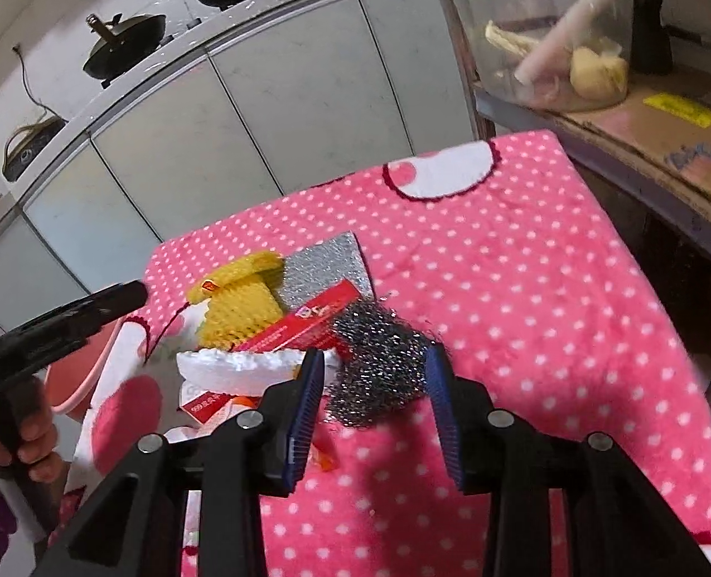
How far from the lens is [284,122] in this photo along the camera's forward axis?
31.16 inches

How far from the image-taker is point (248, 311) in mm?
236

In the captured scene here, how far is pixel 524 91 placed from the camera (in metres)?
0.30

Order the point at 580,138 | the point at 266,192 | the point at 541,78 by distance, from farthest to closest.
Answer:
1. the point at 266,192
2. the point at 541,78
3. the point at 580,138

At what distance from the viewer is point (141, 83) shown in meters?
0.61

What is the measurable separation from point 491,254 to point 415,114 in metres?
0.78

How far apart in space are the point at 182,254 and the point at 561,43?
0.52m

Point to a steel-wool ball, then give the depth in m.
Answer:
(379,367), 0.177 m

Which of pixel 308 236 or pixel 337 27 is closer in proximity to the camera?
pixel 308 236

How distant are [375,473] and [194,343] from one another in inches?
7.99

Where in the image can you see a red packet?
[305,328]

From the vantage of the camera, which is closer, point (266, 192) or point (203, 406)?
point (203, 406)

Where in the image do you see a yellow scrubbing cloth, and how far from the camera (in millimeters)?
[238, 306], 243 millimeters

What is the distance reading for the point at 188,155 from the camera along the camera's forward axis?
77.2cm

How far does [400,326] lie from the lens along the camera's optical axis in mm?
183

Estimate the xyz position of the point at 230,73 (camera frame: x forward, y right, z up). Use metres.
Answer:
(0.668, -0.310, 0.510)

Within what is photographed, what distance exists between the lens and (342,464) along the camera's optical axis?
0.571 ft

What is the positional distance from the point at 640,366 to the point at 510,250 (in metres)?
0.12

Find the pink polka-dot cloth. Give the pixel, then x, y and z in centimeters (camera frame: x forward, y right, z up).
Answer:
(513, 289), at (20.7, 10.2, -0.2)

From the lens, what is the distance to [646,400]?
12.2cm

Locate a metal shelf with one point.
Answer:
(679,132)

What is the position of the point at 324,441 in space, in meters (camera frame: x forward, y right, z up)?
(0.187, -0.019, -0.090)
